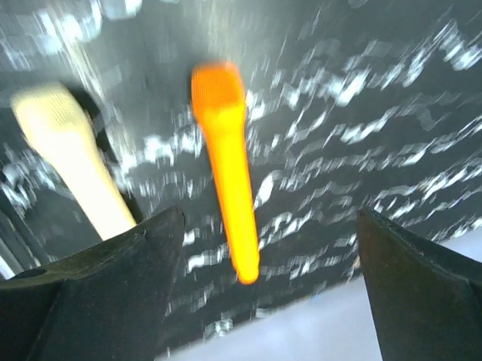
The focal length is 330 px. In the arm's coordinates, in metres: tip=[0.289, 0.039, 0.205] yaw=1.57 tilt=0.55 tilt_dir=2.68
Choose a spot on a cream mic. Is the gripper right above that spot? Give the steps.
Cream mic: at (72, 162)
Going straight down, the gripper lands at: (223, 129)
Gap right in the picture ≈ -0.123 m
Gap up in the picture ≈ -0.021 m
Picture right, in the arm's axes = (cos(yaw), sin(yaw)) = (cos(1.57), sin(1.57)) = (0.001, 1.000)
Picture up, in the arm's axes = (-sin(yaw), cos(yaw)) = (-1.000, 0.001)
Move = gap right × picture right + gap up × picture up = -0.123 × (0.001, 1.000) + (-0.021) × (-1.000, 0.001) = (0.021, -0.123) m
Target = tip + move = (0.289, 0.039) + (0.021, -0.123) = (0.310, -0.084) m
Distance to move = √(0.021² + (-0.123)²) = 0.125 m
Lined up (within 0.02 m)? 0.125 ≥ 0.02, so no
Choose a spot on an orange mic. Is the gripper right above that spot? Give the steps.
Orange mic: at (225, 166)
Going straight down, the gripper lands at: (223, 129)
Gap right in the picture ≈ 0.002 m
Gap up in the picture ≈ -0.038 m
Picture right, in the arm's axes = (cos(yaw), sin(yaw)) = (cos(1.57), sin(1.57)) = (0.001, 1.000)
Picture up, in the arm's axes = (-sin(yaw), cos(yaw)) = (-1.000, 0.001)
Move = gap right × picture right + gap up × picture up = 0.002 × (0.001, 1.000) + (-0.038) × (-1.000, 0.001) = (0.038, 0.002) m
Target = tip + move = (0.289, 0.039) + (0.038, 0.002) = (0.327, 0.041) m
Distance to move = √(0.038² + 0.002²) = 0.038 m
Lined up (within 0.02 m)? 0.038 ≥ 0.02, so no
